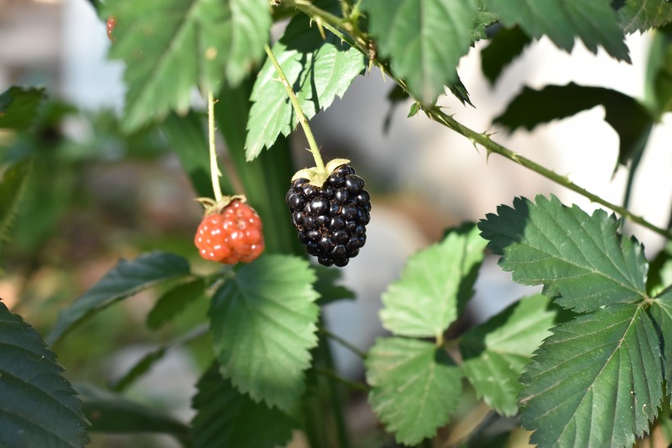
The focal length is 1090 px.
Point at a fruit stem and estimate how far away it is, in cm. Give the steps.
Position in the image: (298, 112)
Opposite edges: (267, 46), (323, 171)
Size in the image = √((323 - 267)² + (171 - 46)²) = 137 px
Real size ≈ 2.7 cm
Distance from the camera = focal length · real size / size in the image = 1090 · 2.7 / 137 = 21.5 cm
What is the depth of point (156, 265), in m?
0.288
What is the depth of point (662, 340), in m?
0.227
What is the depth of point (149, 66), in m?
0.174
